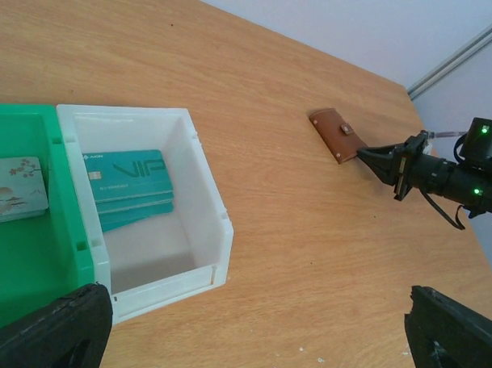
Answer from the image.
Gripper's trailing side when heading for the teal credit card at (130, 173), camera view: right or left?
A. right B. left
A
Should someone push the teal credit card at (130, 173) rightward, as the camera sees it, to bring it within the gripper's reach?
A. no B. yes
B
